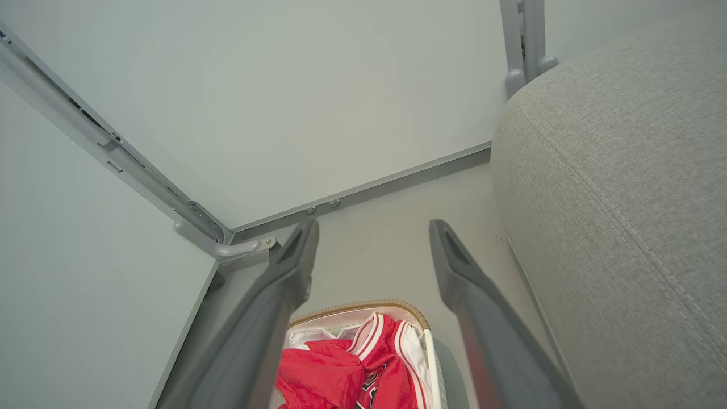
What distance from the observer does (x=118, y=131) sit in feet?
2.376

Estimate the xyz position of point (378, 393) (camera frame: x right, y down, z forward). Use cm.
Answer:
(2.2, 26.5, 38.4)

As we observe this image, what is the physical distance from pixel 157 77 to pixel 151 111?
100mm

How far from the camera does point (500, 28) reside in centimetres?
55.0

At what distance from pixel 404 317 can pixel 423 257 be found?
0.223 m

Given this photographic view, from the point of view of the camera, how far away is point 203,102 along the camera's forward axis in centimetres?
66.7

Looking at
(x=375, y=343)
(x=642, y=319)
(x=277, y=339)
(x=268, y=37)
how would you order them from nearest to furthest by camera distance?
(x=277, y=339) < (x=642, y=319) < (x=375, y=343) < (x=268, y=37)

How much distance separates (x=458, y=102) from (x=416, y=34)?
183 mm

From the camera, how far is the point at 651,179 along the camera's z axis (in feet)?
0.659

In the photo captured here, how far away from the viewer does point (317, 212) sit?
96.4 centimetres

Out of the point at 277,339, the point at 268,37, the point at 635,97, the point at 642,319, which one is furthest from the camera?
the point at 268,37

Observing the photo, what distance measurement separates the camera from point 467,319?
73 millimetres

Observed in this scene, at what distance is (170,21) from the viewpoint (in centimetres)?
54.8

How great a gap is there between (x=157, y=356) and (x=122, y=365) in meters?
0.074

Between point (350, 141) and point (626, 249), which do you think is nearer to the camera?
point (626, 249)

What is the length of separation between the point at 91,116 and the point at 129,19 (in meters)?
0.303

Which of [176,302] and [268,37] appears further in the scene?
[176,302]

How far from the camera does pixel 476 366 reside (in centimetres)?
6.7

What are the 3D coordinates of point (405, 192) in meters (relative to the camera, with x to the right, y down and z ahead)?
(0.128, -0.033, 0.834)

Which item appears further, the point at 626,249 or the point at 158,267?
the point at 158,267

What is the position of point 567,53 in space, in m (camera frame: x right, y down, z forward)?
(0.435, -0.319, 0.576)

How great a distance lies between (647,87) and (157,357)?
969 mm

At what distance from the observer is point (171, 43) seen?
578 mm
